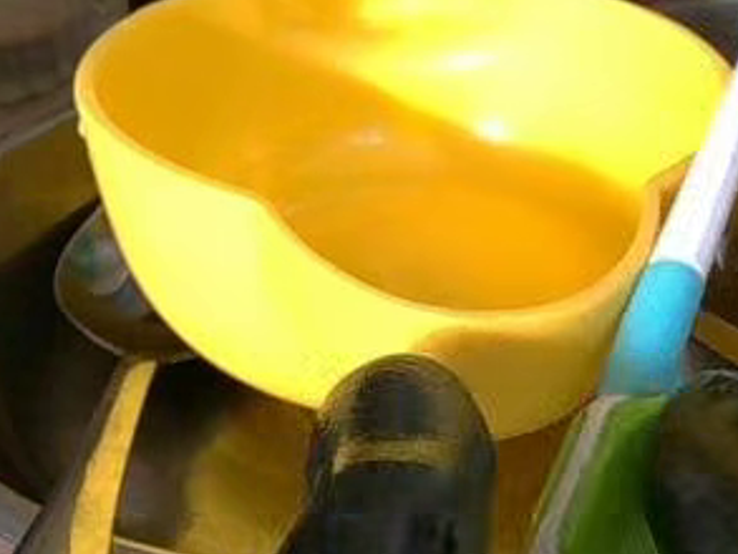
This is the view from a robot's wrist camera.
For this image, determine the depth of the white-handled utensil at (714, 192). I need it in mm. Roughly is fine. 128 mm.
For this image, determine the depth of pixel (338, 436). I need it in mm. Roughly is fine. 88 mm.
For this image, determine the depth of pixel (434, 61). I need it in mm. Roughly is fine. 221 mm.
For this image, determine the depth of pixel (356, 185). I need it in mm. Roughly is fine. 216 mm.
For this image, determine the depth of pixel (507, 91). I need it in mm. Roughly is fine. 217 mm.
